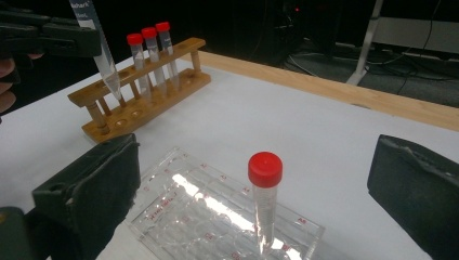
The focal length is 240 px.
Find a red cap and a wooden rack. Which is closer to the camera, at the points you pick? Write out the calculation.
Red cap: at (265, 163), depth ≈ 14.2 cm
Wooden rack: at (115, 122), depth ≈ 37.9 cm
Depths: 14.2 < 37.9
Closer to the camera: red cap
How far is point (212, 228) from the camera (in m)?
0.173
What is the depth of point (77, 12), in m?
0.195
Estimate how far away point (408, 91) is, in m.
1.441
